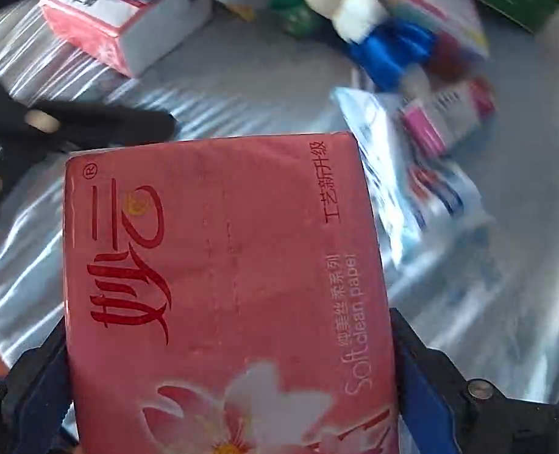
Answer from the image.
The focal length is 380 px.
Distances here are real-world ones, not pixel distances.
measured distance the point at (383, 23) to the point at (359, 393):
22cm
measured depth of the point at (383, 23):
21cm
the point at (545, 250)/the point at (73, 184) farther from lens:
The point at (545, 250)
